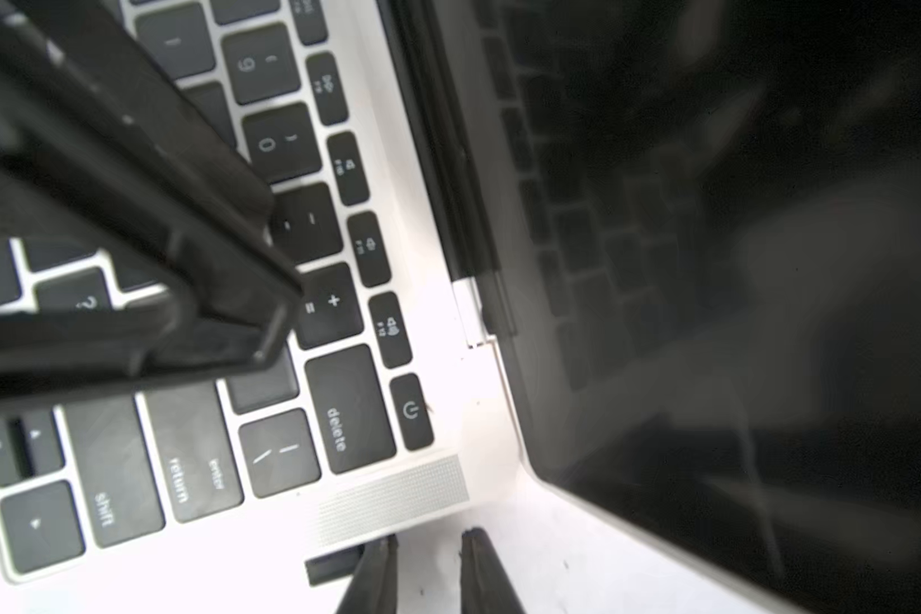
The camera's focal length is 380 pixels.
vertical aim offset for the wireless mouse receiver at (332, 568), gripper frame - 0.4 cm down.
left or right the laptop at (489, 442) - Right.
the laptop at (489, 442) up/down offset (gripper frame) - 2.2 cm up.
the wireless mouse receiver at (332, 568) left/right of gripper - Left.
